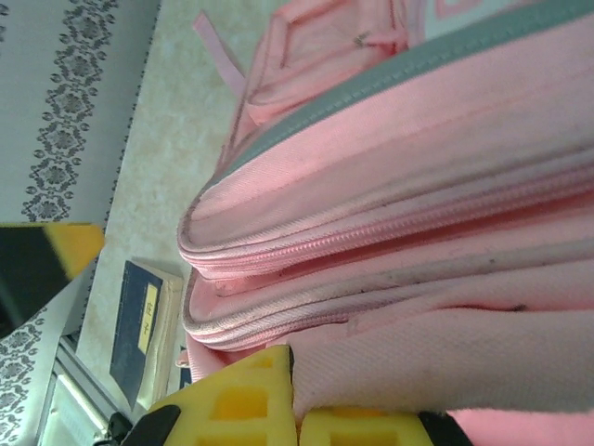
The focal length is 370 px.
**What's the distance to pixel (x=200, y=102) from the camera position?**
51.1 cm

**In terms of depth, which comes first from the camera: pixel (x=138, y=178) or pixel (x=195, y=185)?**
pixel (x=195, y=185)

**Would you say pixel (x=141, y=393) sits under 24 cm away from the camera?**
no

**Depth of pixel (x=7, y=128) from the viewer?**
52.9 cm

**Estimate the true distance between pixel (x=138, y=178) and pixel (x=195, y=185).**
13.8 cm

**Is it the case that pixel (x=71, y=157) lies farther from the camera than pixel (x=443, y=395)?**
yes

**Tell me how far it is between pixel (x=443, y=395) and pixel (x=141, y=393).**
54.8 cm

